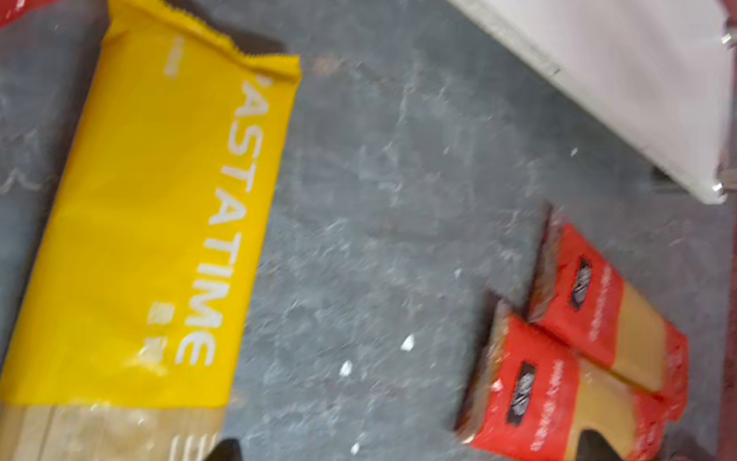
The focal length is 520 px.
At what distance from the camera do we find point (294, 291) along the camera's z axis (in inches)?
11.35

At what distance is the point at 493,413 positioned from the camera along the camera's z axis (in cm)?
35.7

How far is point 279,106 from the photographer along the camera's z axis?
24.8 centimetres

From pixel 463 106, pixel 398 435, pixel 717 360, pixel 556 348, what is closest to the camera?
pixel 398 435

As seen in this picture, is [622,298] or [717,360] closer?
[622,298]

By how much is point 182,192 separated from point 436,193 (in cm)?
17.6

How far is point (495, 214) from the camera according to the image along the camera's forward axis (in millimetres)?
391

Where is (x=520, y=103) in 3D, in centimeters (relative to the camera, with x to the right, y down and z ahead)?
(12.4, -9.7, 40.6)

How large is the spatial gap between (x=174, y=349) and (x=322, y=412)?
10.5 cm

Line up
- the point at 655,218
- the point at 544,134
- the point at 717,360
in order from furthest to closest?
the point at 717,360 > the point at 655,218 > the point at 544,134

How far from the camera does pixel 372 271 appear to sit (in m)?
0.320

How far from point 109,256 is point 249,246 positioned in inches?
2.20

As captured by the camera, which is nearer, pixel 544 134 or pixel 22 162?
pixel 22 162

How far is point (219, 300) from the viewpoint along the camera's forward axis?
0.236 m

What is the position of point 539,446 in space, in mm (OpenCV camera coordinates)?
(127, 145, 397)

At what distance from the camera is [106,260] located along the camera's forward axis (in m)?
0.212

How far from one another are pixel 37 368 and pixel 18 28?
0.119m

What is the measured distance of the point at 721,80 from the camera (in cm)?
52.1

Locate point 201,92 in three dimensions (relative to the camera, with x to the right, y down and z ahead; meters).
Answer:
(-0.070, -0.056, 0.224)

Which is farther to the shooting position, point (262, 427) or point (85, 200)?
point (262, 427)

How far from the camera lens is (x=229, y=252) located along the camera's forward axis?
0.237 m

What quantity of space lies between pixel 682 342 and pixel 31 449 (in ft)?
1.915

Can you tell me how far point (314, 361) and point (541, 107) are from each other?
269 millimetres
